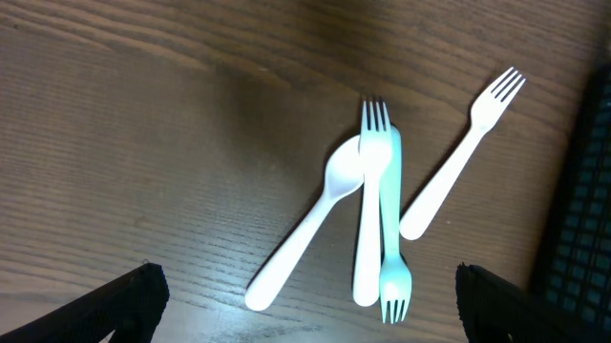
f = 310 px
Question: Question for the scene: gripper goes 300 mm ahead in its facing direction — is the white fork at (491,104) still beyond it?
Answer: no

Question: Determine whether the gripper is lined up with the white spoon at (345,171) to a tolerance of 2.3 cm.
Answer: no

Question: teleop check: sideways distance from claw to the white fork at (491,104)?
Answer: right: 15.2 cm

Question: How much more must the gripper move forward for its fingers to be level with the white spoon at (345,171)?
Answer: approximately 14.3 cm

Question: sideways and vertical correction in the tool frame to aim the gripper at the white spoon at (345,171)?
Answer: right: 2.9 cm, then down: 3.2 cm

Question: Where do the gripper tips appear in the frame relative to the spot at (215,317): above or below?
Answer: above

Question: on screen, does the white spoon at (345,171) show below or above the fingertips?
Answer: above

